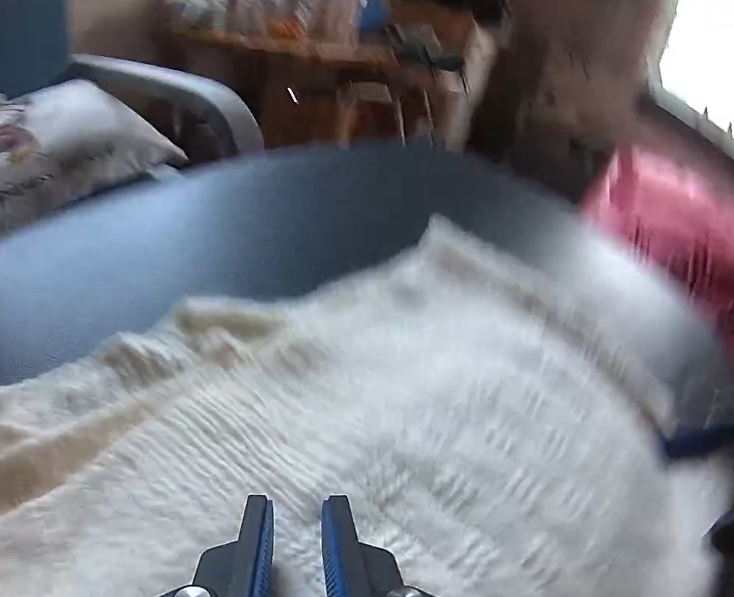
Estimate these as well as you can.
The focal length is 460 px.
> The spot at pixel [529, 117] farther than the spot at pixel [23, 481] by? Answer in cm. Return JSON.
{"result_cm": 225.3}
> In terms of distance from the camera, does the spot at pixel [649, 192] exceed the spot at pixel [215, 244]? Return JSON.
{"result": true}
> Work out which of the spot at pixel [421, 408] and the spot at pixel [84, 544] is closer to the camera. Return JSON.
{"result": "spot at pixel [84, 544]"}
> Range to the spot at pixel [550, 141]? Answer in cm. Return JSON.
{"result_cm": 234.7}
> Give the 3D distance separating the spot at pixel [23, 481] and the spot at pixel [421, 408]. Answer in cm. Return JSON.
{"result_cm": 15.2}
